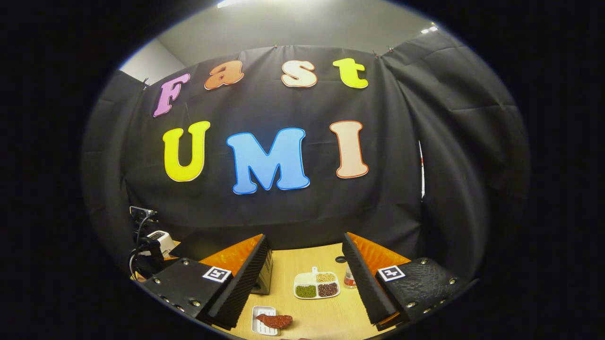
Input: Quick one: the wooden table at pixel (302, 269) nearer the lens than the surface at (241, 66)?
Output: yes
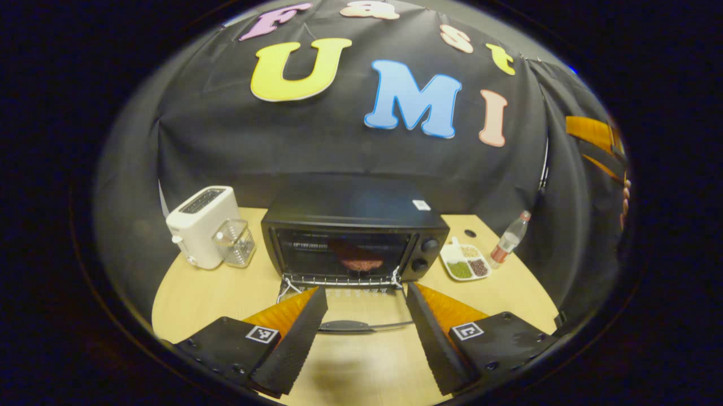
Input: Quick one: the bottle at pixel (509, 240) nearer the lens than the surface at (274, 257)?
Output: no
